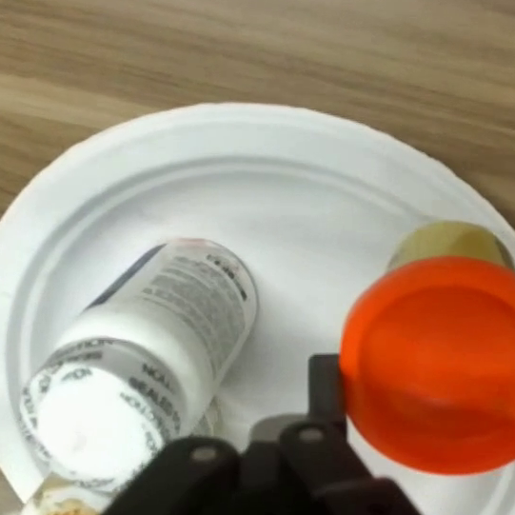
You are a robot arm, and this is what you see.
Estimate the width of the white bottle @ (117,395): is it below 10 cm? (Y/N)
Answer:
Y
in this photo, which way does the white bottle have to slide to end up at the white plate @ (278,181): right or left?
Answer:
right
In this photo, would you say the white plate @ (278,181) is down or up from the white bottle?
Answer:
up
